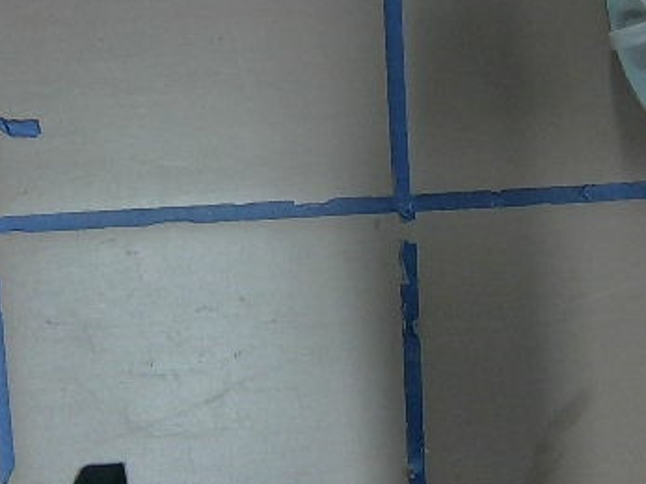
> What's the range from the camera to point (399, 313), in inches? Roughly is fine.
20 inches
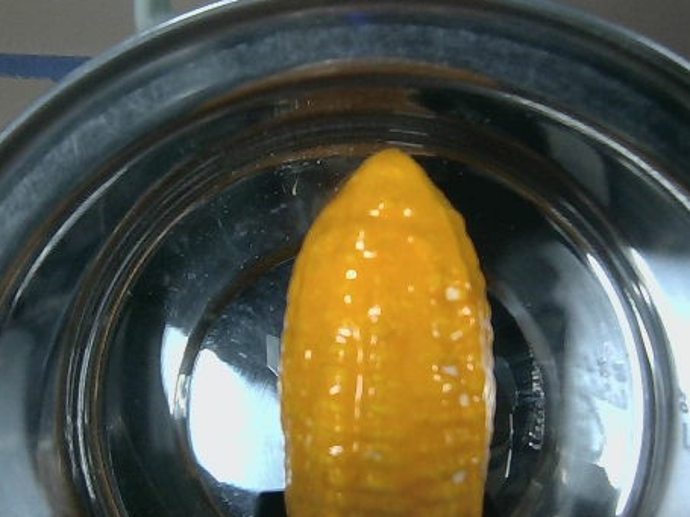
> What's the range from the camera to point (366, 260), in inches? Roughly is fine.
6 inches
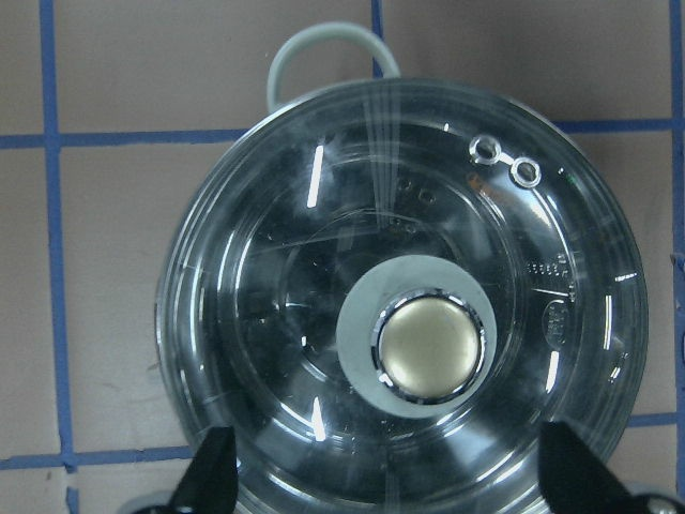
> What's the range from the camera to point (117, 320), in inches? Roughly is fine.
15 inches
